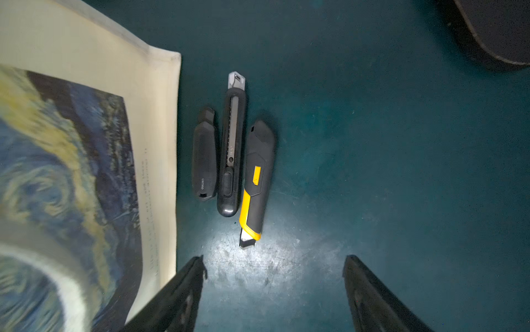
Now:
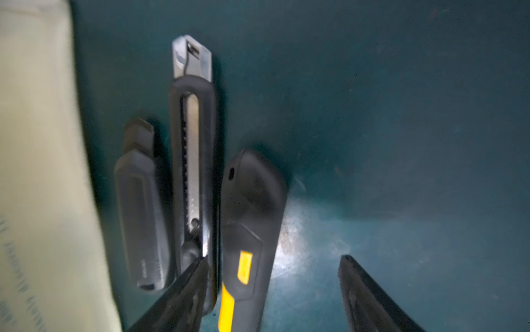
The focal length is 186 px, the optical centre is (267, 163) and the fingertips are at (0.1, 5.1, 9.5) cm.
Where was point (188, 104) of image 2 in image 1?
[233, 100]
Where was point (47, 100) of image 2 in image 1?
[164, 98]
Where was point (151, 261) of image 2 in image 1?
[206, 179]
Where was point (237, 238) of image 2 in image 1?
[254, 160]
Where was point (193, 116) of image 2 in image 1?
[235, 105]
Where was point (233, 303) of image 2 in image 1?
[249, 198]
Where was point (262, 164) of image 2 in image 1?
[266, 125]
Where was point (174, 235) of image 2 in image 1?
[219, 167]
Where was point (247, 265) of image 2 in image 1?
[258, 174]
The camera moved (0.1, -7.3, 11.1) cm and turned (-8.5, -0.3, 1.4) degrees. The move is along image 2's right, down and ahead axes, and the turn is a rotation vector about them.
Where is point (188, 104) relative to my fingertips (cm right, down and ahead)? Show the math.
In image 1: (233, 100)
Lens distortion: small
Without the rotation = (233, 100) rotated by (8.5, 0.3, -1.4) degrees = (230, 68)
Parallax in x = 230 - 188 = 42 px
Pixels from centre = 230 - 267 = -37 px
Depth = (focal length × move right - pixels from centre × move ahead) / parallax = (186 × 0.1 - (-37) × 11.1) / 42 = (18.6 - (-410.7)) / 42 = 429.3 / 42 = 10.2 cm
Right of the camera ≈ -4.3 cm
Down from the camera ≈ -3.0 cm
Offset = (right, down, depth) - fingertips = (-4.3, -3.0, 10.2) - (0.1, 5.1, 9.5) = (-4.4, -8.1, 0.7) cm
Between the fingers? no
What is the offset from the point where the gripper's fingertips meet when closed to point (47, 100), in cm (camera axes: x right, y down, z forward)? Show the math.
In image 1: (164, 98)
Lens distortion: small
Without the rotation = (164, 98) rotated by (8.5, 0.3, -1.4) degrees = (157, 68)
Parallax in x = 157 - 47 = 110 px
Pixels from centre = 157 - 267 = -110 px
Depth = (focal length × move right - pixels from centre × move ahead) / parallax = (186 × 0.1 - (-110) × 11.1) / 110 = (18.6 - (-1221)) / 110 = 1239.6 / 110 = 11.3 cm
Right of the camera ≈ -13.4 cm
Down from the camera ≈ -3.6 cm
Offset = (right, down, depth) - fingertips = (-13.4, -3.6, 11.3) - (0.1, 5.1, 9.5) = (-13.5, -8.7, 1.8) cm
Between the fingers? no
